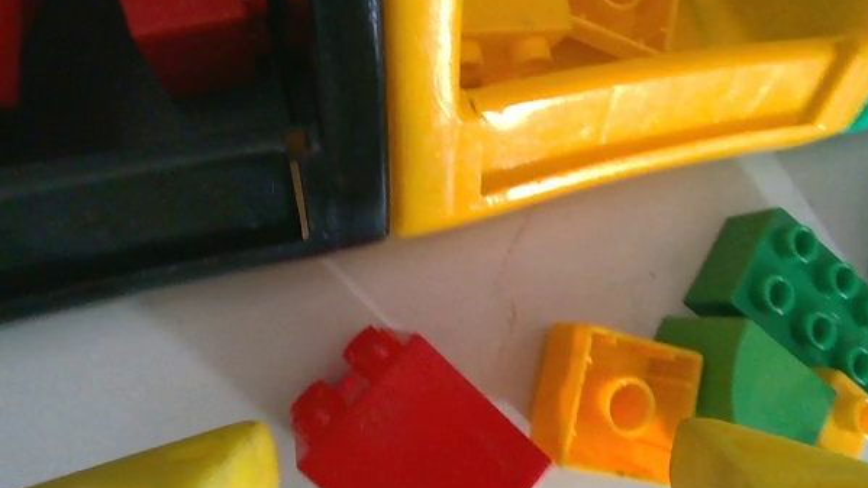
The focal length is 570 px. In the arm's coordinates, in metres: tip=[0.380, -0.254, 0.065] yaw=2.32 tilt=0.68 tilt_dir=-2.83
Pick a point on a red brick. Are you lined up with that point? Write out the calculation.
Red brick: at (420, 449)
Spot straight below the gripper: (449, 435)
Error right in the picture ≈ -0.005 m
Error up in the picture ≈ -0.002 m
Picture right, in the arm's axes = (cos(yaw), sin(yaw)) = (cos(2.32), sin(2.32)) = (-0.681, 0.732)
Picture up, in the arm's axes = (-sin(yaw), cos(yaw)) = (-0.732, -0.681)
Move = error right · picture right + error up · picture up = -0.005 · (-0.681, 0.732) + (-0.002) · (-0.732, -0.681) = (0.005, -0.002) m
New position = tip + move = (0.380, -0.254) + (0.005, -0.002) = (0.385, -0.256) m
Distance to move = √(0.005² + (-0.002)²) = 0.005 m
Lined up (within 0.02 m)? 0.005 < 0.02, so yes
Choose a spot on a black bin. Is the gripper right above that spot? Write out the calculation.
Black bin: at (341, 80)
Spot straight below the gripper: (449, 435)
Error right in the picture ≈ -0.024 m
Error up in the picture ≈ 0.055 m
Picture right, in the arm's axes = (cos(yaw), sin(yaw)) = (cos(2.32), sin(2.32)) = (-0.681, 0.732)
Picture up, in the arm's axes = (-sin(yaw), cos(yaw)) = (-0.732, -0.681)
Move = error right · picture right + error up · picture up = -0.024 · (-0.681, 0.732) + 0.055 · (-0.732, -0.681) = (-0.024, -0.055) m
New position = tip + move = (0.380, -0.254) + (-0.024, -0.055) = (0.356, -0.309) m
Distance to move = √((-0.024)² + (-0.055)²) = 0.060 m
Lined up (within 0.02 m)? 0.060 ≥ 0.02, so no
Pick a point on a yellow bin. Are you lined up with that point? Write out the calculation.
Yellow bin: at (636, 109)
Spot straight below the gripper: (449, 435)
Error right in the picture ≈ 0.036 m
Error up in the picture ≈ 0.064 m
Picture right, in the arm's axes = (cos(yaw), sin(yaw)) = (cos(2.32), sin(2.32)) = (-0.681, 0.732)
Picture up, in the arm's axes = (-sin(yaw), cos(yaw)) = (-0.732, -0.681)
Move = error right · picture right + error up · picture up = 0.036 · (-0.681, 0.732) + 0.064 · (-0.732, -0.681) = (-0.071, -0.017) m
New position = tip + move = (0.380, -0.254) + (-0.071, -0.017) = (0.309, -0.271) m
Distance to move = √((-0.071)² + (-0.017)²) = 0.073 m
Lined up (within 0.02 m)? 0.073 ≥ 0.02, so no
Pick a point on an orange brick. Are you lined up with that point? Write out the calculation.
Orange brick: at (616, 397)
Spot straight below the gripper: (449, 435)
Error right in the picture ≈ 0.044 m
Error up in the picture ≈ 0.004 m
Picture right, in the arm's axes = (cos(yaw), sin(yaw)) = (cos(2.32), sin(2.32)) = (-0.681, 0.732)
Picture up, in the arm's axes = (-sin(yaw), cos(yaw)) = (-0.732, -0.681)
Move = error right · picture right + error up · picture up = 0.044 · (-0.681, 0.732) + 0.004 · (-0.732, -0.681) = (-0.033, 0.029) m
New position = tip + move = (0.380, -0.254) + (-0.033, 0.029) = (0.347, -0.225) m
Distance to move = √((-0.033)² + 0.029²) = 0.044 m
Lined up (within 0.02 m)? 0.044 ≥ 0.02, so no
